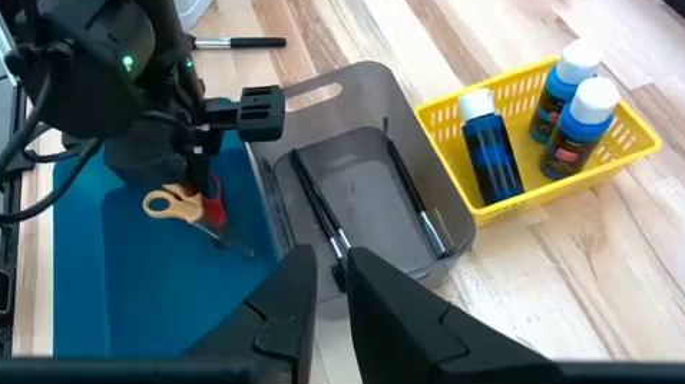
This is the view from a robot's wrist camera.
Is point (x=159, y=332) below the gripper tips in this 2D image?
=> yes
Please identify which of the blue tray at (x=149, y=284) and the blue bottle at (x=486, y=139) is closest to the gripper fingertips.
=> the blue bottle
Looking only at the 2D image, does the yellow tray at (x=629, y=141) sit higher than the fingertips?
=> yes
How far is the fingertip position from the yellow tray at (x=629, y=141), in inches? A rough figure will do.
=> 15 inches
